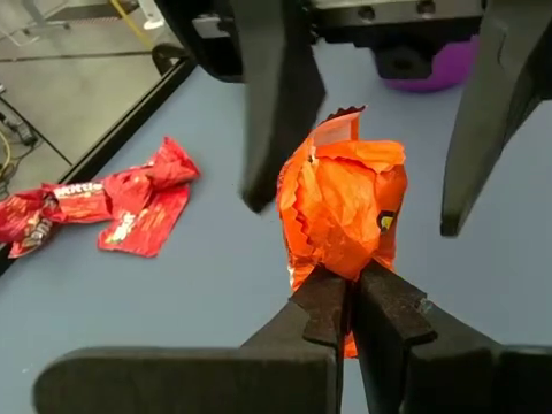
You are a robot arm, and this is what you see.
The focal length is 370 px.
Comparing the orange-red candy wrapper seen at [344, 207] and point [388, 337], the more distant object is the orange-red candy wrapper seen at [344, 207].
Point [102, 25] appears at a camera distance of 3.983 m.
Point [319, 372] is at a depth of 0.035 m.
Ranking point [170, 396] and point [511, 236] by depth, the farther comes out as point [511, 236].
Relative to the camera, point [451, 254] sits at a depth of 0.261 m.
